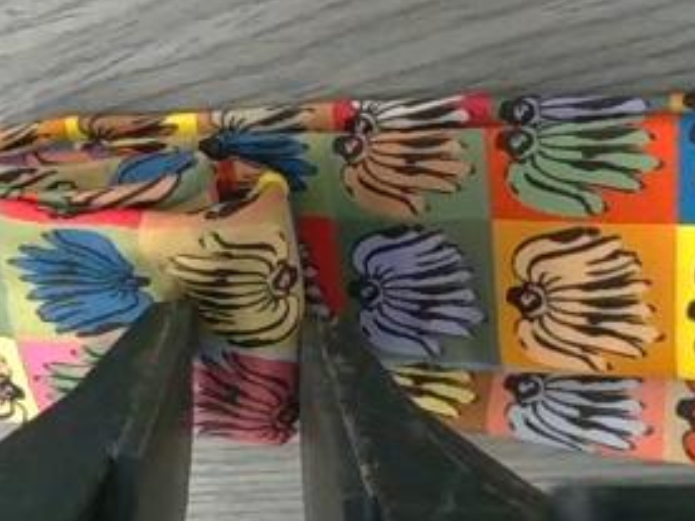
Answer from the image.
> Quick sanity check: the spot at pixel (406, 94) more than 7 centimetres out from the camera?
yes
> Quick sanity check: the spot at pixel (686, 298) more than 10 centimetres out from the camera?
yes
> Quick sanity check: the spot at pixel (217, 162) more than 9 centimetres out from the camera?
yes
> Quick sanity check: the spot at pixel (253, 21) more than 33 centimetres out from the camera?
no
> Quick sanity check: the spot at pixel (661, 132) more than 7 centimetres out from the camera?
yes
